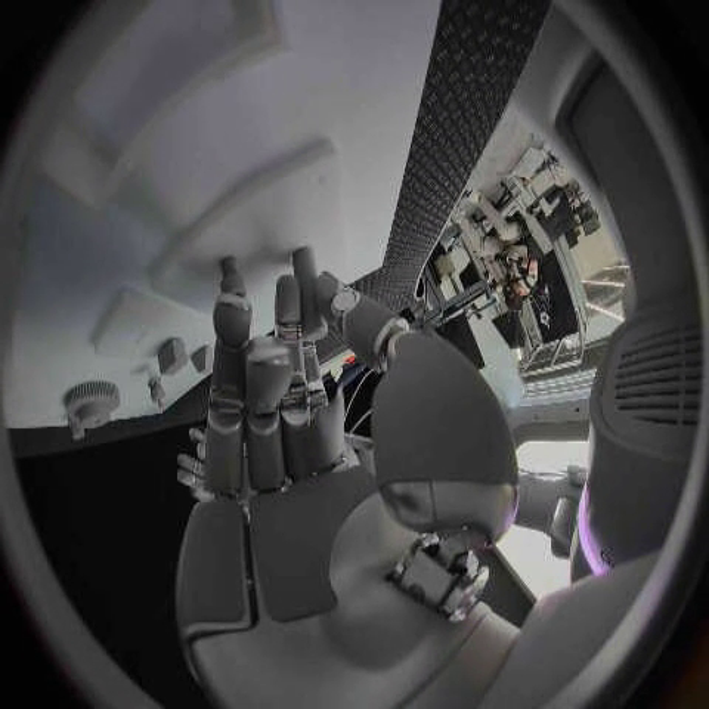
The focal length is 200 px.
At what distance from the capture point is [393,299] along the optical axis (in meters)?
0.414

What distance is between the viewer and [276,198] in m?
0.082

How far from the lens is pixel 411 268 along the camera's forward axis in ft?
1.013

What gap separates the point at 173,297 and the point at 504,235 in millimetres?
2593

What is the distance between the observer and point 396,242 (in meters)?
0.208

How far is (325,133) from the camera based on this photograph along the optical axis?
0.224 ft

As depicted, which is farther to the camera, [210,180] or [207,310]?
[207,310]

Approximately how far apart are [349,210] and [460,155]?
0.104 metres

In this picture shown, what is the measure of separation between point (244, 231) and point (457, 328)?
49.35 inches

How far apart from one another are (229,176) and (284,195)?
0.091 feet

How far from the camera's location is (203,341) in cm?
14.8

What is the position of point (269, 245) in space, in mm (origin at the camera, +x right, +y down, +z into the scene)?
(-48, -52, 107)

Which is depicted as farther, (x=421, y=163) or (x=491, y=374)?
(x=491, y=374)

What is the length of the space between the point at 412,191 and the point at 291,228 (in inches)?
4.18

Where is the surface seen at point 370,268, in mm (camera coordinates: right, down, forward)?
(25, -81, 226)

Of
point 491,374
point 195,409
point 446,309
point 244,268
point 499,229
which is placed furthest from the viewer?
point 491,374

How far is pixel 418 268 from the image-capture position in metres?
0.327

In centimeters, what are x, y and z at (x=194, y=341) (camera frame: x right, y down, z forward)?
(-13.3, -0.8, 13.9)

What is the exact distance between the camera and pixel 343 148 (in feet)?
0.261

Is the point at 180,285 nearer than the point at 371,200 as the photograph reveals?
Yes

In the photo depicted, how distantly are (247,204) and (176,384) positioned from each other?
0.228 meters

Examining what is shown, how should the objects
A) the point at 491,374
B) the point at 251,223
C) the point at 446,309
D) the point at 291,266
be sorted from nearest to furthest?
the point at 251,223 < the point at 291,266 < the point at 446,309 < the point at 491,374

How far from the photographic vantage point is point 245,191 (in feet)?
0.231
